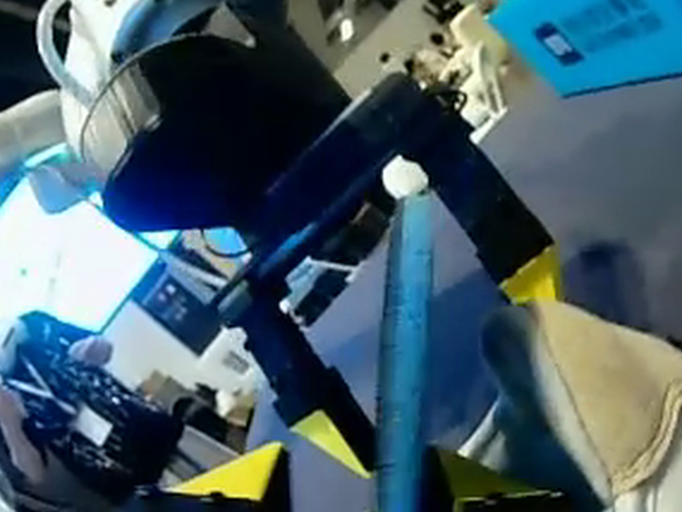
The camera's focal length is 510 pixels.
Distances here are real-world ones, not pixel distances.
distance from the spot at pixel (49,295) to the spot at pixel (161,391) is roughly 2.00 meters
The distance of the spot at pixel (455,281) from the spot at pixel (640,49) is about 0.28 meters.
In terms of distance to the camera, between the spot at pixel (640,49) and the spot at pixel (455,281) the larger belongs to the spot at pixel (455,281).
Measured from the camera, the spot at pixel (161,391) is 3.48 meters away.
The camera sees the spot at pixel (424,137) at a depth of 0.16 meters.
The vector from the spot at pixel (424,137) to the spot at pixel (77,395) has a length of 1.55 meters.
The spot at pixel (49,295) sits 1.69 meters from the camera.
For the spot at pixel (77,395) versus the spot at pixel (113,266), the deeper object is the spot at pixel (113,266).
